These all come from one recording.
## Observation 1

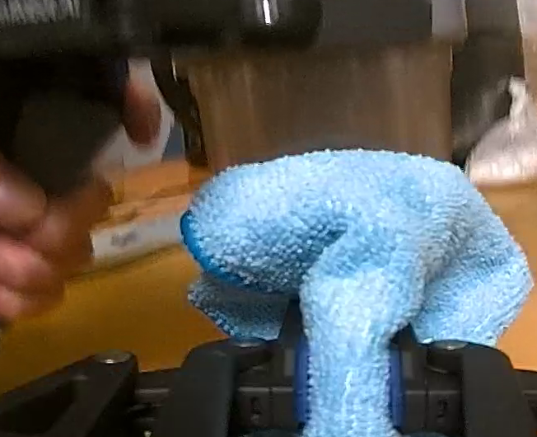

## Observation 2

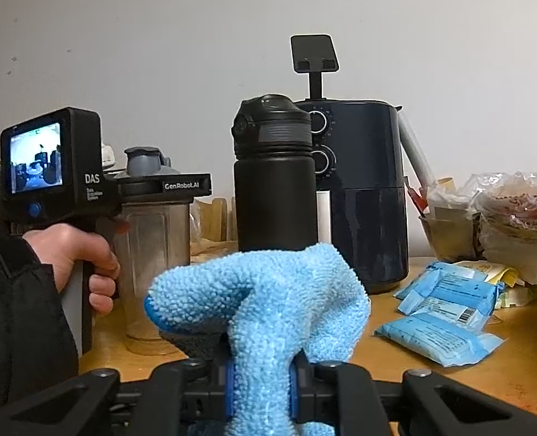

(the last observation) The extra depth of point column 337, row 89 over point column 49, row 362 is 79 cm.
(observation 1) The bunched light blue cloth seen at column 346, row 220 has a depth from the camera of 11 cm.
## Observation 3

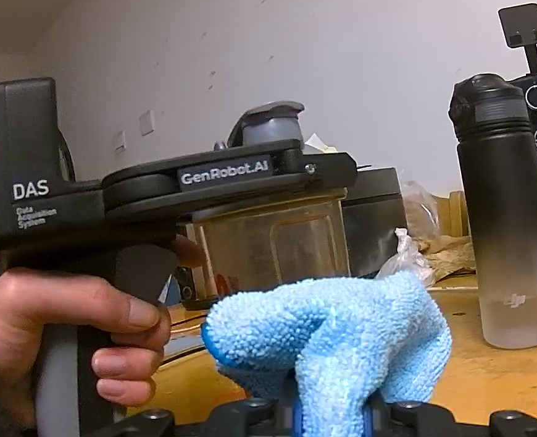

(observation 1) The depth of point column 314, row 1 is 14 cm.
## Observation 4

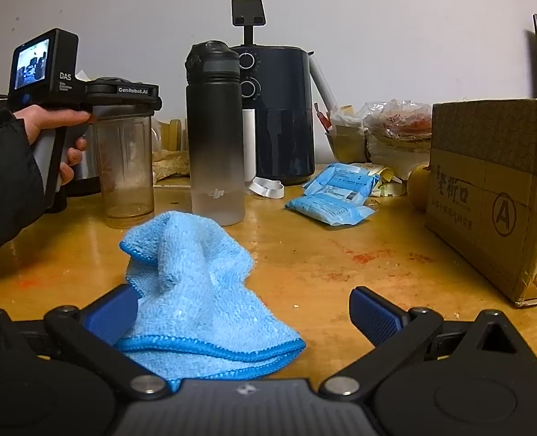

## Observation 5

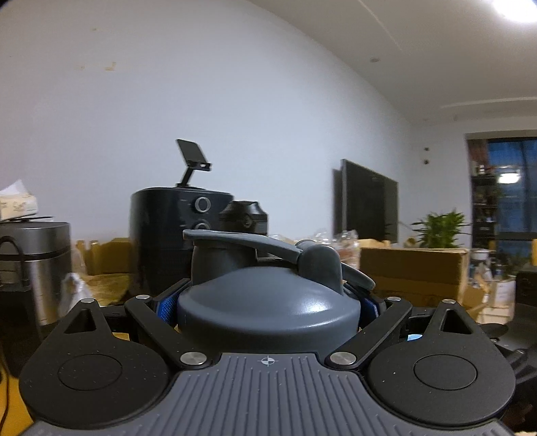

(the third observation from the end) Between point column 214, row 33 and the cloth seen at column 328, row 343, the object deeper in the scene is point column 214, row 33.
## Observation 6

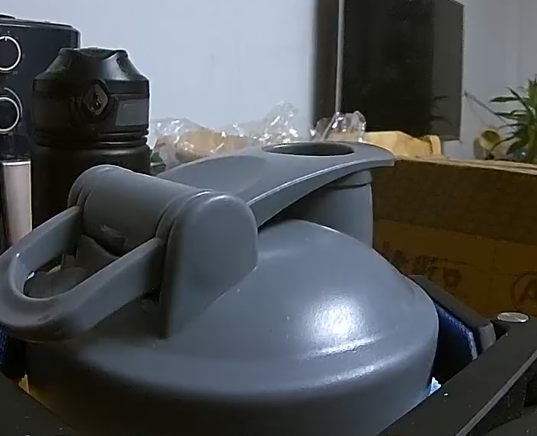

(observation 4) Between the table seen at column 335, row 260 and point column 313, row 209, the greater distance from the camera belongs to point column 313, row 209.
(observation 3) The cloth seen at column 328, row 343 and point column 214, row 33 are 161 cm apart.
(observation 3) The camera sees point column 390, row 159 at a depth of 117 cm.
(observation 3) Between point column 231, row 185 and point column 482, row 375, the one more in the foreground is point column 231, row 185.
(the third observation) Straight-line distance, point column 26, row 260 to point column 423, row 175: 106 cm.
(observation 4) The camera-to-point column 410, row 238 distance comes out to 39 cm.
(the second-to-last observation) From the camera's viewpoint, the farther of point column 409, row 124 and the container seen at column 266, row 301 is point column 409, row 124.
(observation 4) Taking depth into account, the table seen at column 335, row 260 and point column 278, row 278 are 7 cm apart.
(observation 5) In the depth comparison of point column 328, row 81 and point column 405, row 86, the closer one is point column 328, row 81.
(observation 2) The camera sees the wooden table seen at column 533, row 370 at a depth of 30 cm.
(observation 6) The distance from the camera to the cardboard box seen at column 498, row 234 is 47 cm.
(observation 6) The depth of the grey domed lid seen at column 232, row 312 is 9 cm.
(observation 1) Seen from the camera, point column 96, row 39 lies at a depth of 12 cm.
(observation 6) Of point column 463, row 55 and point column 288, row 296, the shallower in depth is point column 288, row 296.
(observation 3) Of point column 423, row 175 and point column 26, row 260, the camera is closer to point column 26, row 260.
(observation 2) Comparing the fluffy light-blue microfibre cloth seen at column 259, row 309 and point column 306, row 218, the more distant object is point column 306, row 218.
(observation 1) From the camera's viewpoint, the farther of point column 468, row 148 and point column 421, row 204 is point column 468, row 148.
